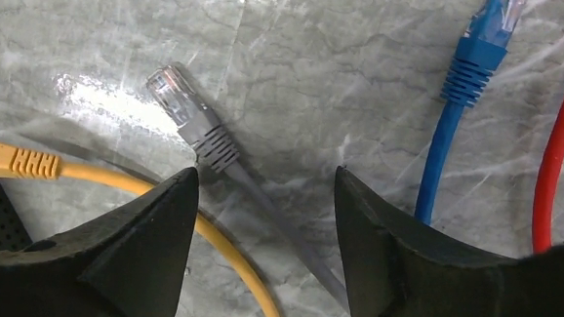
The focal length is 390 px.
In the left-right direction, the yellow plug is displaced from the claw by 94 mm to the left.
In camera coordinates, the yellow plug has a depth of 139 mm.
